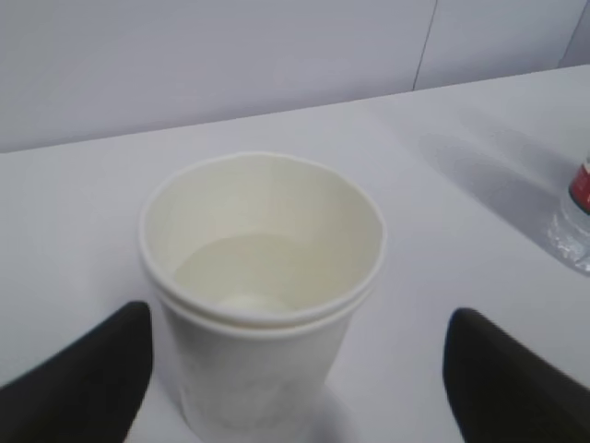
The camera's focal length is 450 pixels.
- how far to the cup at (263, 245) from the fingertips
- About 6.0 cm
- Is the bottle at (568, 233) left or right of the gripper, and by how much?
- Right: 15.6 cm
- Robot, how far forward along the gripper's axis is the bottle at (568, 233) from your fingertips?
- About 14.4 cm
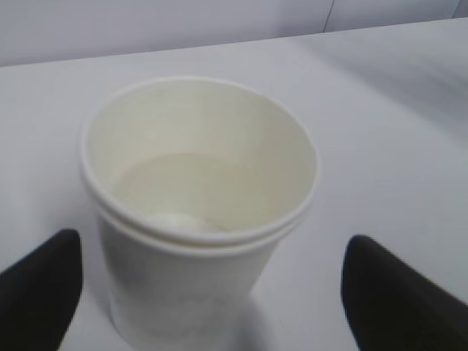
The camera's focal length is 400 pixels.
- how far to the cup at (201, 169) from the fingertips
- About 4.8 cm
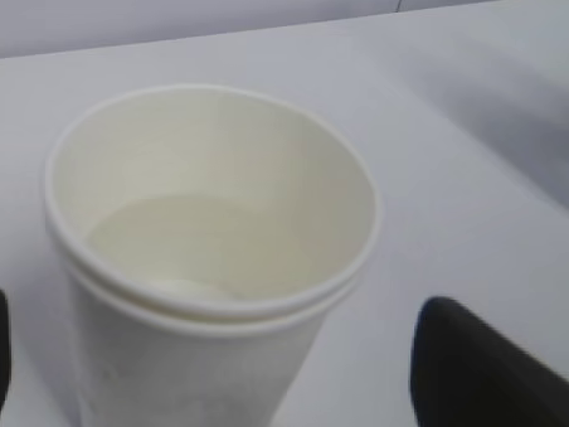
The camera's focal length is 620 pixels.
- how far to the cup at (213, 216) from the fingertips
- About 5.7 cm
